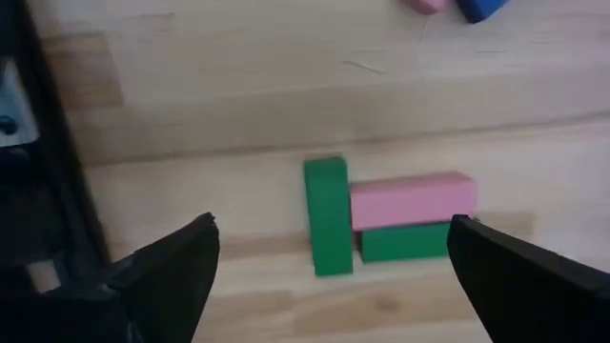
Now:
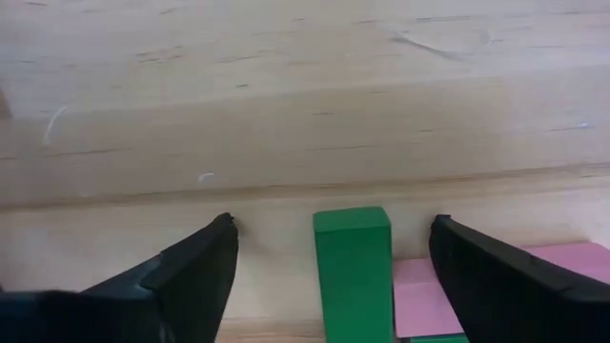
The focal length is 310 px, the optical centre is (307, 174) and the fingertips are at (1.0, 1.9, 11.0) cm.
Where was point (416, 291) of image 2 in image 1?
[364, 198]
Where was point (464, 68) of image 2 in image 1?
[383, 78]
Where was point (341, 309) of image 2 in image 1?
[321, 224]
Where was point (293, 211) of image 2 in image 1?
[290, 160]
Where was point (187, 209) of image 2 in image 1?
[228, 161]
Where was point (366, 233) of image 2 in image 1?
[333, 174]
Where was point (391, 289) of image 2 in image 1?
[348, 202]
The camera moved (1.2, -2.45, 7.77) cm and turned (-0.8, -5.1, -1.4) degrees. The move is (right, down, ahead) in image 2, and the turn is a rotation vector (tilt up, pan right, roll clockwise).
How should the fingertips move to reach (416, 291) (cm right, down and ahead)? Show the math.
Match in image 1: (364, 198)
Lens distortion: small
Corrected for the turn = (364, 198) rotated by (0.8, 5.1, 1.4) degrees = (392, 196)
Disparity in y = 196 - 291 = -95 px
Pixels from centre = 196 - 174 = 22 px
Depth = (focal length * move down - pixels from centre * move ahead) / disparity = (310 * (-2.45) - 22 * 7.77) / (-95) = (-759.5 - 170.94) / (-95) = -930.44 / (-95) = 9.8 cm
Right of the camera = (x - centre x) * depth / focal length = (416 - 307) * 9.8 / 310 = 3.4 cm
Down from the camera = (y - centre y) * depth / focal length = (291 - 174) * 9.8 / 310 = 3.7 cm
From the fingertips = (right, down, depth) - fingertips = (3.4, 3.7, 9.8) - (1.0, 1.9, 11.0) = (2.4, 1.8, -1.2) cm
Would the fingertips close on that exact spot? maybe
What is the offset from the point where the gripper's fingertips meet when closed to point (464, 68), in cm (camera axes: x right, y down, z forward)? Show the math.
Match in image 1: (383, 78)
Lens distortion: small
Corrected for the turn = (383, 78) rotated by (0.8, 5.1, 1.4) degrees = (416, 73)
Disparity in x = 416 - 464 = -48 px
Pixels from centre = 416 - 307 = 109 px
Depth = (focal length * move right - pixels from centre * move ahead) / disparity = (310 * 1.2 - 109 * 7.77) / (-48) = (372 - 846.93) / (-48) = -474.93 / (-48) = 9.9 cm
Right of the camera = (x - centre x) * depth / focal length = (464 - 307) * 9.9 / 310 = 5.0 cm
Down from the camera = (y - centre y) * depth / focal length = (68 - 174) * 9.9 / 310 = -3.4 cm
From the fingertips = (right, down, depth) - fingertips = (5.0, -3.4, 9.9) - (1.0, 1.9, 11.0) = (4.0, -5.3, -1.1) cm
Would the fingertips close on that exact spot? no
